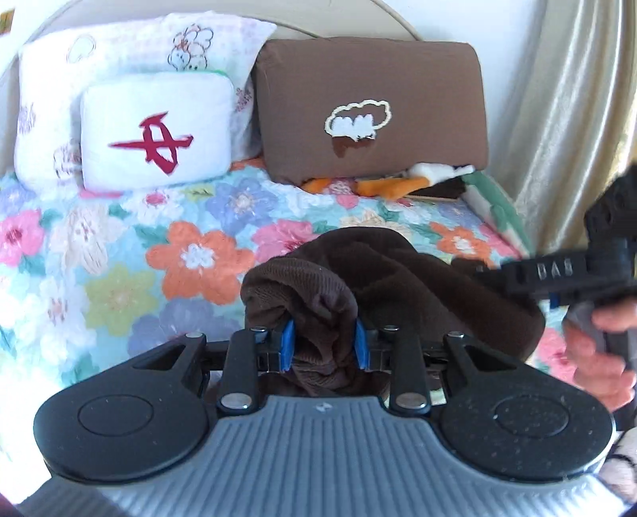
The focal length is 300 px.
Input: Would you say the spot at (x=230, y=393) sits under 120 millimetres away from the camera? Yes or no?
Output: yes
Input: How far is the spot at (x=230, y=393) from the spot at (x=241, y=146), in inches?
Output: 26.7 inches
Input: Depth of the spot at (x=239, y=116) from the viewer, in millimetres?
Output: 619 millimetres
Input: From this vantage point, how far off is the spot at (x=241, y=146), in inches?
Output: 26.0 inches
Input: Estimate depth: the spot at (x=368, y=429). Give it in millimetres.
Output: 52 millimetres
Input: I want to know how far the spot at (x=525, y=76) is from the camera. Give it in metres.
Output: 0.839 metres
